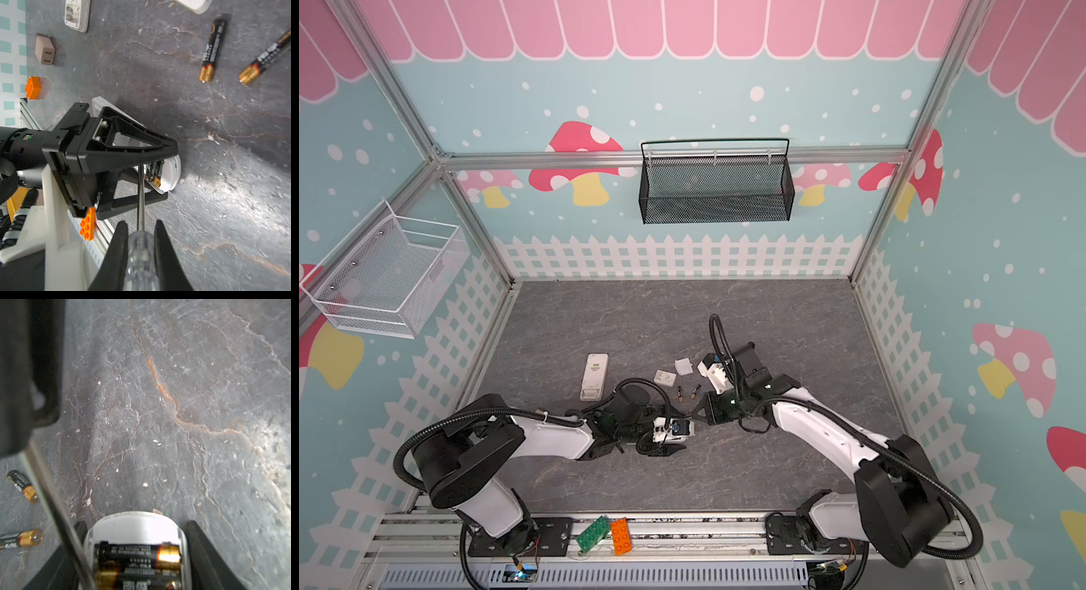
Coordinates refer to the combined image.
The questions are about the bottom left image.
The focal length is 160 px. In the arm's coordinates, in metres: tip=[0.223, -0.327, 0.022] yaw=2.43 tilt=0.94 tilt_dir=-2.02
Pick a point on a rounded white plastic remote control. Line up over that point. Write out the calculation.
Rounded white plastic remote control: at (134, 524)
Where the gripper would land: (134, 533)
Offset right in the image ~ 0.002 m
Offset up in the image ~ 0.005 m
Image right, in the arm's axes = (cos(yaw), sin(yaw)) = (cos(2.43), sin(2.43)) = (-0.757, 0.653)
Image up, in the arm's axes = (-sin(yaw), cos(yaw)) = (-0.653, -0.757)
Move = offset right * image right + offset up * image up = 0.002 * (-0.757, 0.653) + 0.005 * (-0.653, -0.757) = (-0.005, -0.002) m
Target = tip + move = (0.223, -0.327) + (-0.005, -0.002) = (0.218, -0.329) m
Distance to move = sqrt((-0.005)**2 + (-0.002)**2) = 0.005 m
Lined up before moving (within 0.02 m)? 0.005 < 0.02, so yes
